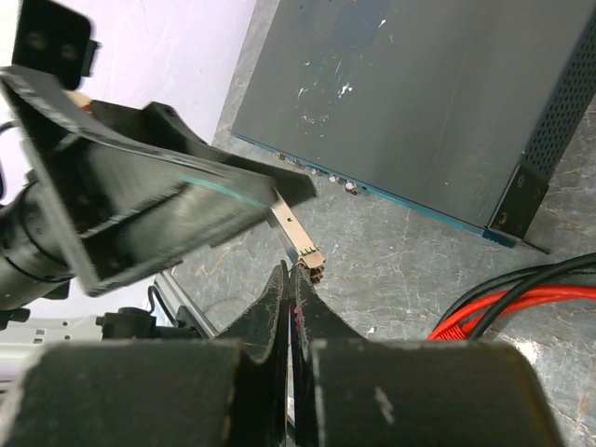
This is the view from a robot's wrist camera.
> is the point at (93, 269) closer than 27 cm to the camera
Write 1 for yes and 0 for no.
1
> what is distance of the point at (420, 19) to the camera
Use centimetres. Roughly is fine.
30 cm
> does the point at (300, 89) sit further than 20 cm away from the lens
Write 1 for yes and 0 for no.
1
